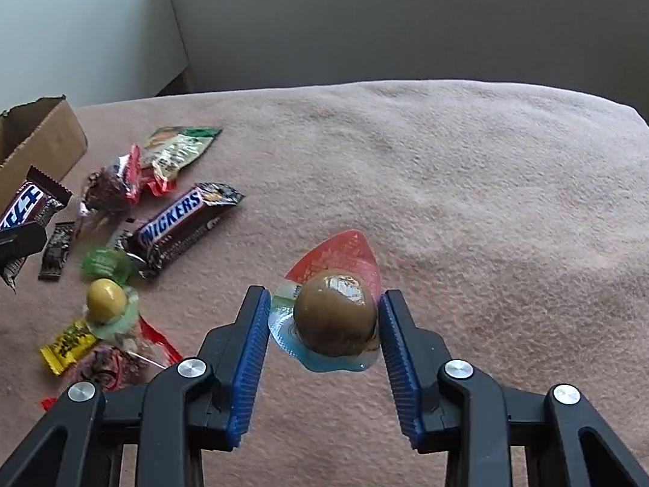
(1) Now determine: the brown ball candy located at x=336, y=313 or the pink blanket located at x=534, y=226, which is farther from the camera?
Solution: pink blanket
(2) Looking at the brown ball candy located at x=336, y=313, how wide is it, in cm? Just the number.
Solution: 2.5
